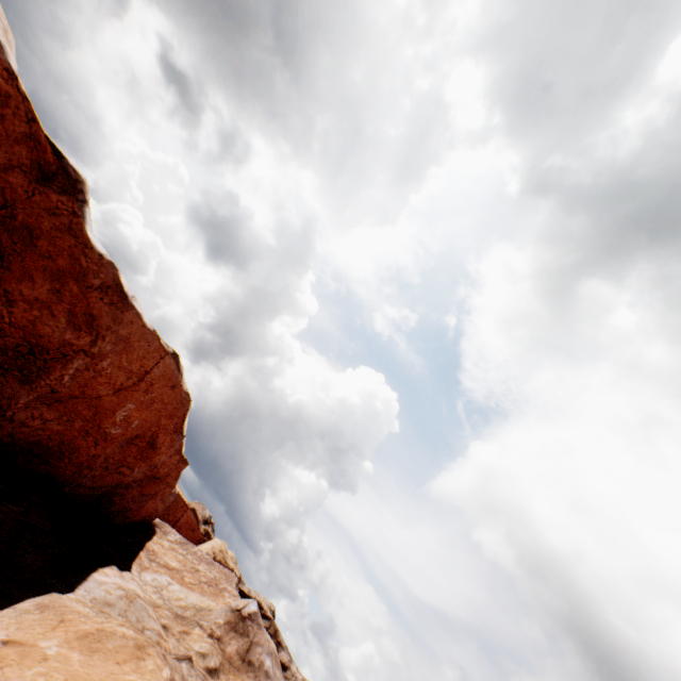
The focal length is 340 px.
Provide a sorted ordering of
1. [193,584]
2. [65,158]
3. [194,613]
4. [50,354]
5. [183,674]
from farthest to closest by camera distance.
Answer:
[193,584], [194,613], [50,354], [65,158], [183,674]

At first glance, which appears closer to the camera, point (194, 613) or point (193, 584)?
point (194, 613)

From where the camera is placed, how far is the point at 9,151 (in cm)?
1201

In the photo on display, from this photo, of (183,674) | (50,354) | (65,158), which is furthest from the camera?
(50,354)

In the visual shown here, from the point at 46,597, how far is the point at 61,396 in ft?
25.4

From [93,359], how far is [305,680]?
51069 mm

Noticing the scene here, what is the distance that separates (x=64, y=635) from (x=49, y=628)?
0.49 meters

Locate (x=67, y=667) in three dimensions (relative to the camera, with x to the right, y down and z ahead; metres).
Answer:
(-6.88, 8.24, 8.58)

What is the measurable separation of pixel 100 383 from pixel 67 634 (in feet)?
31.5

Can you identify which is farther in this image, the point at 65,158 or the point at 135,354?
the point at 135,354

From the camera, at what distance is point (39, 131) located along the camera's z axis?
1195 cm

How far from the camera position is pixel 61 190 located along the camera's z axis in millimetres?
12922

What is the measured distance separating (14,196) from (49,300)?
3.85m

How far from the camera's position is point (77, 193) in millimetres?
13211

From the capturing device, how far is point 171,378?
1892 centimetres

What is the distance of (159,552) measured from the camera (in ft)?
84.5

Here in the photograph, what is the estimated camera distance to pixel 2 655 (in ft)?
26.5

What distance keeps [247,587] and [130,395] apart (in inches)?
1879

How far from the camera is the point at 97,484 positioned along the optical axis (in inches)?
851

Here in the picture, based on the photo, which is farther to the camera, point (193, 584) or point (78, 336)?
point (193, 584)

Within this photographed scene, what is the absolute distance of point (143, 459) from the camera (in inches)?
865

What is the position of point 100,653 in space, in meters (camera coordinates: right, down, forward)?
(-6.87, 8.97, 9.75)

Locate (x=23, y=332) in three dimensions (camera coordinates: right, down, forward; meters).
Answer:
(-12.42, -0.31, 13.36)
